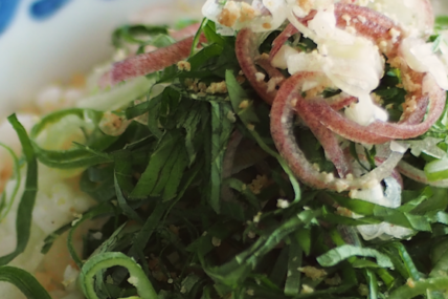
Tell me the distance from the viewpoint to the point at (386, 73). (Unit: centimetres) ~17.1 cm.
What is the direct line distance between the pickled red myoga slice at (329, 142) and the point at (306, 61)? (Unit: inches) ~0.4 in.
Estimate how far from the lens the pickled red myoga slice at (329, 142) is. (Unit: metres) ~0.164 m.
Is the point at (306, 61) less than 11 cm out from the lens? No.
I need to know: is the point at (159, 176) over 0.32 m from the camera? No.
